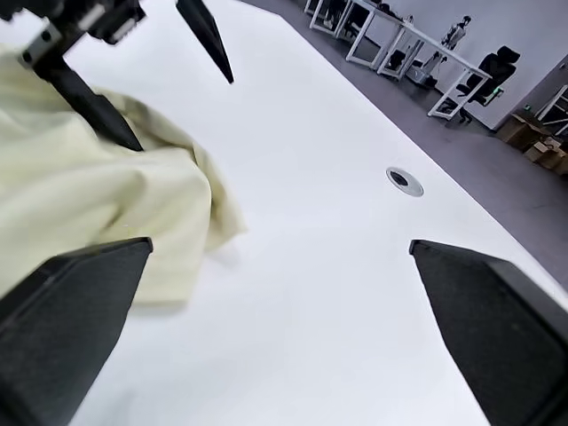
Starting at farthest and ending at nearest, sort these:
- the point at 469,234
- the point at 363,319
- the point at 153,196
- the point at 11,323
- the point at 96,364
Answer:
the point at 469,234 > the point at 363,319 > the point at 153,196 > the point at 96,364 > the point at 11,323

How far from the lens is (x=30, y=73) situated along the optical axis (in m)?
0.196

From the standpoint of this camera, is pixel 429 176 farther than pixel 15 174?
Yes

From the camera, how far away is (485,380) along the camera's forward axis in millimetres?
63

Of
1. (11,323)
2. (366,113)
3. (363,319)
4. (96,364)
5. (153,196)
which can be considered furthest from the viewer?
(366,113)

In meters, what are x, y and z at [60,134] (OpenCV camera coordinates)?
(-0.128, -0.054, 0.154)

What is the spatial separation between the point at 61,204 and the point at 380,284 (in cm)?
21.4

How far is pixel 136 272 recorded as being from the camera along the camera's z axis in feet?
0.292

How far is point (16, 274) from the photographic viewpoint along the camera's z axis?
11.5 cm

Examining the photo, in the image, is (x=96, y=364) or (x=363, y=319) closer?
(x=96, y=364)

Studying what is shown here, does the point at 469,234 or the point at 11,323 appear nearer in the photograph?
the point at 11,323

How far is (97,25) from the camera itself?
0.167 metres

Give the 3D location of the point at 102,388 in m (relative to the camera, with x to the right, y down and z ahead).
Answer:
(-0.073, 0.064, 0.109)

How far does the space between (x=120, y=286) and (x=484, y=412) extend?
0.332 ft

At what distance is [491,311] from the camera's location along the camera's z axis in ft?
0.200

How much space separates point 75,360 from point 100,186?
0.291 feet

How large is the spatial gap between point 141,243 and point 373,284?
18.1 cm

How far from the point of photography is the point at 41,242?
0.120m

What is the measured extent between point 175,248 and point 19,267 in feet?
0.209

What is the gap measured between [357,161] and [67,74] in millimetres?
296

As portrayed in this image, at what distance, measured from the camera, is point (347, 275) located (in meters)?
0.214

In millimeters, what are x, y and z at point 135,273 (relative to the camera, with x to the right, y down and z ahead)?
(-49, 15, 89)

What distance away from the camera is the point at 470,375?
68 millimetres
